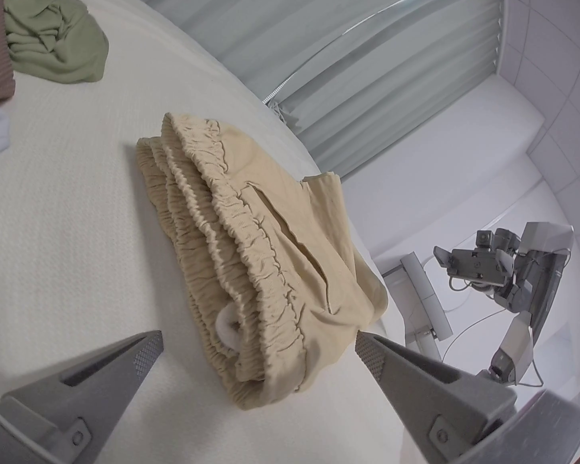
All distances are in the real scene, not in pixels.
Question: how far the point at <295, 85> from the point at <354, 128>
Answer: It comes to 0.73 meters.

Question: Which one is less deep in the scene, the point at <295, 85> or the point at <354, 128>?
Answer: The point at <295, 85> is the nearer one.

Question: Please estimate how far the point at <399, 135> lies from the point at <429, 186>.
Answer: I get 0.59 meters.

Question: Tell me if the point at <91, 82> is farther away than the point at <429, 186>. (yes/no)
Answer: no

Question: how far away is the point at <142, 86> from the camera in this shot
Answer: About 0.14 meters from the camera.

Question: Compare the point at <399, 135> with the point at <402, 273>: which one is closer to the camera?
Answer: That's the point at <399, 135>.

Question: how far the point at <402, 273> from the point at <142, 86>
Answer: 2.76 meters or so.

